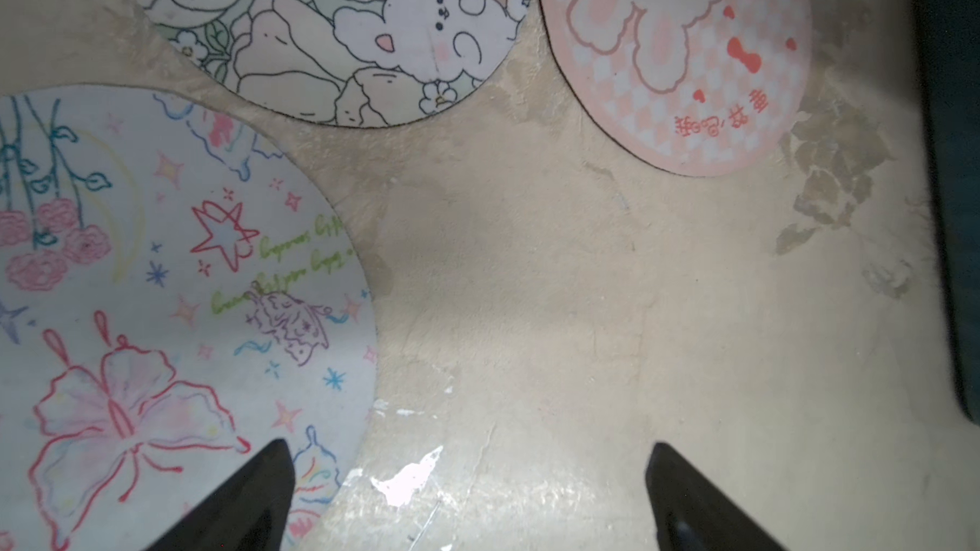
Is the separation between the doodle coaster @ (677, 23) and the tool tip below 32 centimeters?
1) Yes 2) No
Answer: 1
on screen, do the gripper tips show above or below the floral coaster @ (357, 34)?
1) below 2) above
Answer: 1
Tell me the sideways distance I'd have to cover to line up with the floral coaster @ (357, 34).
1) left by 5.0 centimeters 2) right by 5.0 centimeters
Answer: 1
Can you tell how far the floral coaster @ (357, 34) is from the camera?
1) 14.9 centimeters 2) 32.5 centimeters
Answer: 1
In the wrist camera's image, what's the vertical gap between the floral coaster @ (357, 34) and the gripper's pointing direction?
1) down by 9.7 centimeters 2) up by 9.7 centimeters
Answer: 2
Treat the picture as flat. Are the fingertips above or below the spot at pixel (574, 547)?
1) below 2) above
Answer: 2
